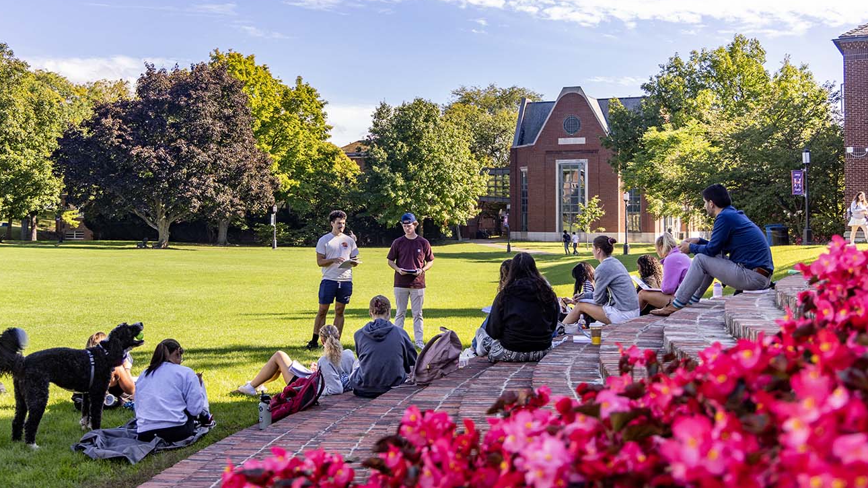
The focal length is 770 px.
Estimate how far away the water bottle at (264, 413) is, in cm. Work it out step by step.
Edge pixels: (264, 393), (264, 429)
True size ≈ 32.5 cm
Size in the image = 429 - 393 = 36 px
Distance from the camera = focal length · true size / size in the image = 770 · 32.5 / 36 = 695.1 cm
